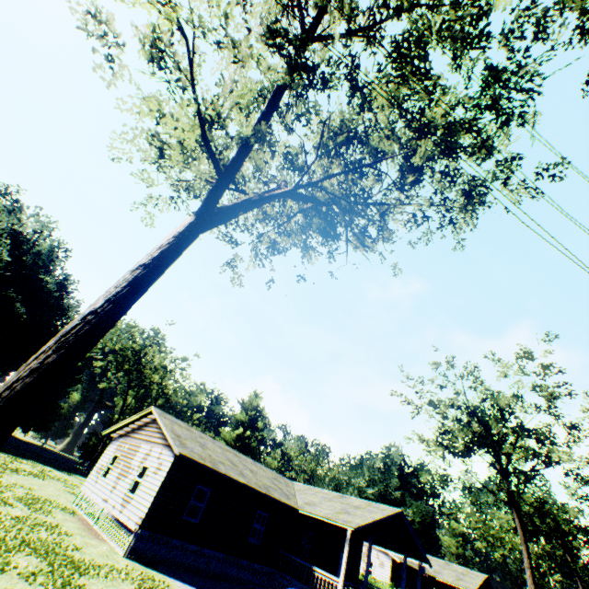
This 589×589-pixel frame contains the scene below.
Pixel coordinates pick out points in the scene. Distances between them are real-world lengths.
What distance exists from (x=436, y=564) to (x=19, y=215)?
99492mm

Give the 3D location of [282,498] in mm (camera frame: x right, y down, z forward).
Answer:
(-762, 13498, 19500)

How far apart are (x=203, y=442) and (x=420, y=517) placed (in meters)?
54.2

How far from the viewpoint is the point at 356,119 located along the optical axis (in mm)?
11508

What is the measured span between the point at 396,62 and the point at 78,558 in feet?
59.5

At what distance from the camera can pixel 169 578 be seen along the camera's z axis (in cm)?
1312

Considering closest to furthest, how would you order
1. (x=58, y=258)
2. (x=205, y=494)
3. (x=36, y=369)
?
(x=36, y=369)
(x=205, y=494)
(x=58, y=258)

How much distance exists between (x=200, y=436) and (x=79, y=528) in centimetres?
745

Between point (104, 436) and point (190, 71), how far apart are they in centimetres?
7927

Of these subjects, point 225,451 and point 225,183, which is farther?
point 225,451

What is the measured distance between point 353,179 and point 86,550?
63.2 ft

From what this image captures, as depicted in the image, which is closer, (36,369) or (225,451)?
(36,369)

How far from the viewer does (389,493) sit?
58188 mm

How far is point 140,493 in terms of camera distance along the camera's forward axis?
1578 cm

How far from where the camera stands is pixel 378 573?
110 feet

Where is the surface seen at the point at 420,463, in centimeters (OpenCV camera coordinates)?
(2797, 3760, 6556)

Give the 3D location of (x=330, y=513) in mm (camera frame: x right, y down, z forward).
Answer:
(2345, 14161, 19000)

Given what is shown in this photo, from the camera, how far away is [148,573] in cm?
1259

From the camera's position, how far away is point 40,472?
1084 inches

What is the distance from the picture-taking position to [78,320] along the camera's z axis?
17.0 ft

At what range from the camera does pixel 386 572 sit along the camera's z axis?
108 ft

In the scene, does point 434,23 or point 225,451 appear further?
point 225,451

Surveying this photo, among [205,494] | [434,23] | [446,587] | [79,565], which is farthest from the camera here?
[446,587]
